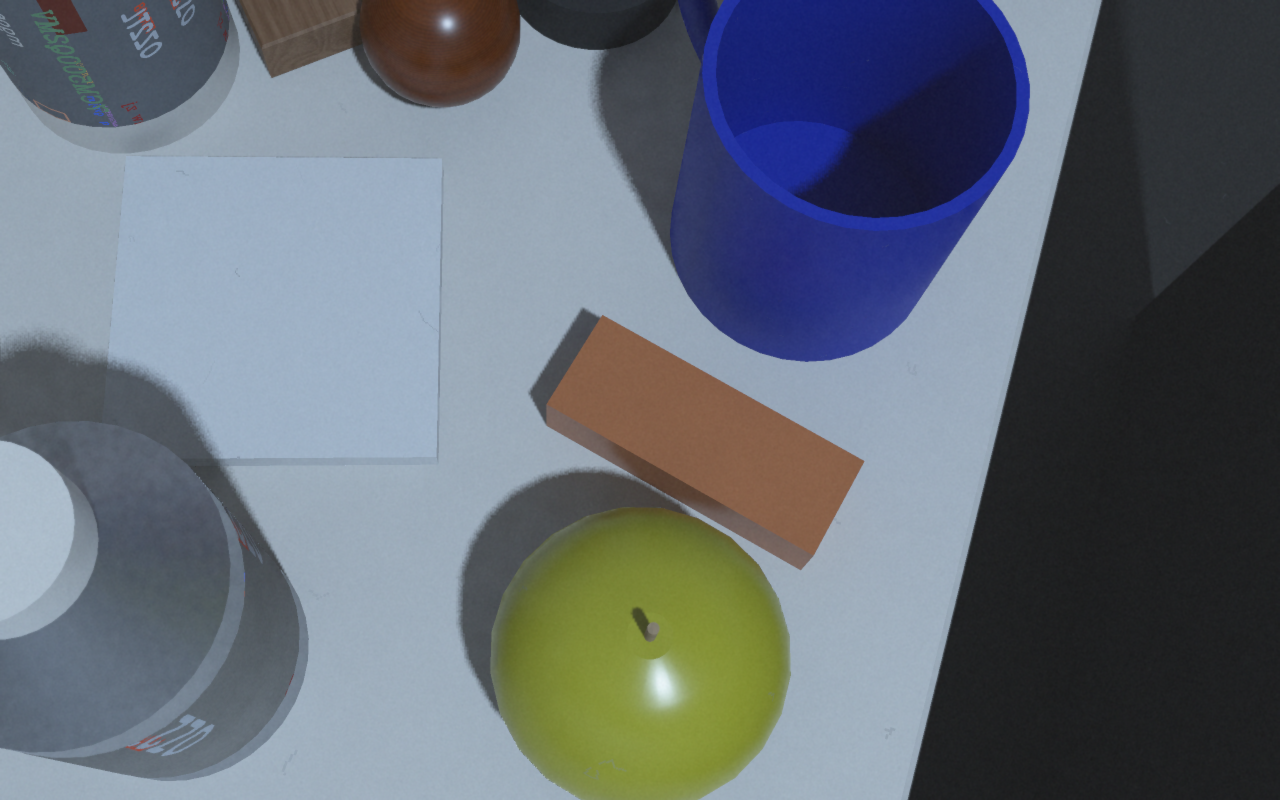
Check: the block seen at (702, 442) nearer than 200 mm to camera?
nope
Which object has the greater depth, point (693, 750) or the tile seen at (279, 309)?
the tile seen at (279, 309)
Which is at less depth: point (233, 42) or point (37, 437)?
point (37, 437)
From this vantage point, how far off is point (249, 540), in mm?
306 mm
